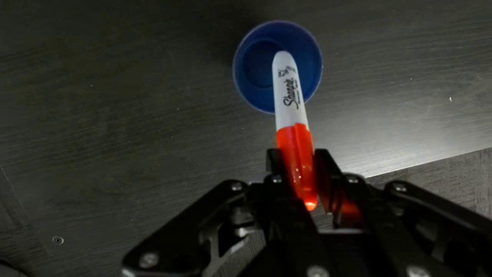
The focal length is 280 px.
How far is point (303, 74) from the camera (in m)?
0.267
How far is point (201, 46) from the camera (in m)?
0.299
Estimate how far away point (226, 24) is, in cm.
29.4
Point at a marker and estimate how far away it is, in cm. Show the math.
Location: (294, 141)
Opposite edges: (276, 132), (308, 129)
Apparent size = sqrt((308 - 276)^2 + (132 - 129)^2) = 32 px
Physical size ≈ 2.0 cm
Distance from the camera = focal length * physical size / apparent size = 280 * 2.0 / 32 = 17.5 cm
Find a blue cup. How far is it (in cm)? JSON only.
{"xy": [277, 35], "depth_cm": 26.7}
